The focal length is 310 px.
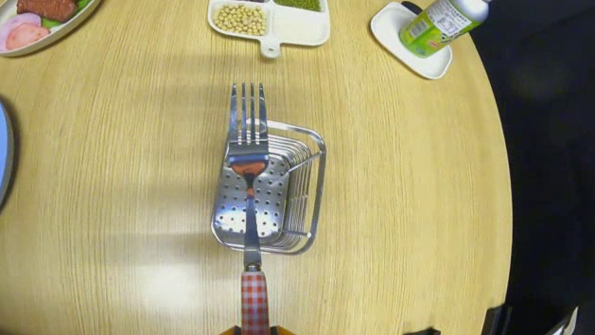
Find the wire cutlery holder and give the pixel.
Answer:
(275, 193)

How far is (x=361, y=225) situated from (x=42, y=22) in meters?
0.528

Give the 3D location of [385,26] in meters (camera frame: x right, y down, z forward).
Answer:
(0.136, -0.243, 0.409)

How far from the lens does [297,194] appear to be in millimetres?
295

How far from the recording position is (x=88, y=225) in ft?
0.835

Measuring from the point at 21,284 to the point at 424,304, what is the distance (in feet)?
1.602

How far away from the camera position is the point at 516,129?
1.429 feet

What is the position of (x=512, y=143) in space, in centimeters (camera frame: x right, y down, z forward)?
(37.1, -6.1, 44.1)

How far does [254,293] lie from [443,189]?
32.7 centimetres

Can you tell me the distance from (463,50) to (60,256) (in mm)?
684

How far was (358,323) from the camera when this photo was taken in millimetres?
309

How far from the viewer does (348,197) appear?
1.095ft

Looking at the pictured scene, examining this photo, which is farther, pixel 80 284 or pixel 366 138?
pixel 366 138

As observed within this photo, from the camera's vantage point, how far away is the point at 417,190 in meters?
0.362

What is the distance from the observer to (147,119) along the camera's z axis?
11.58 inches

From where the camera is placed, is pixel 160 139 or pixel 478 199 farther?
pixel 478 199

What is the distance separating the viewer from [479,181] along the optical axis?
1.309ft

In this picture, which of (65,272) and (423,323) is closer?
(65,272)
